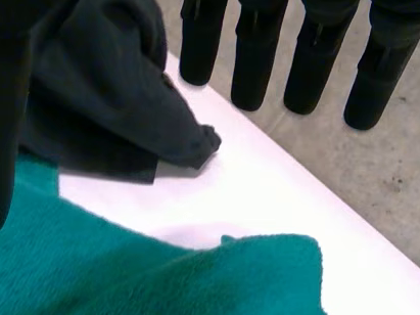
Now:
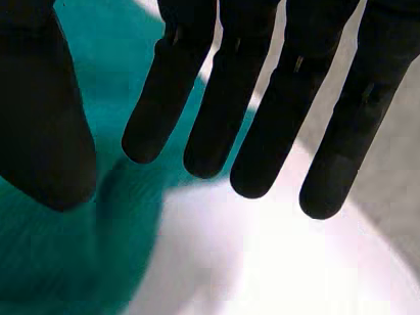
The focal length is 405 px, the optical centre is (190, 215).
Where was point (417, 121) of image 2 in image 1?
out of view
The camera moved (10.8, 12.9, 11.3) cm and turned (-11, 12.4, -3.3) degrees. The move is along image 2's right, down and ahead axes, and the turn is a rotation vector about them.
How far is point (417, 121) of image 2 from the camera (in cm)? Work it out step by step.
Same point in image 1: out of view, so can't triangulate
Depth ≈ 46.3 cm
